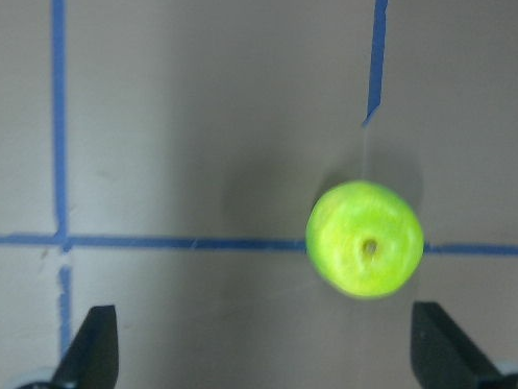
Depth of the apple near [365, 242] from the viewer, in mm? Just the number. 325
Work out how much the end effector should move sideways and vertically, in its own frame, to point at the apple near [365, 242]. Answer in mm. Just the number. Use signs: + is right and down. +81, +29
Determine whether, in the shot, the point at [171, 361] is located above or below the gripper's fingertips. below
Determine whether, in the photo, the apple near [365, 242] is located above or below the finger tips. above
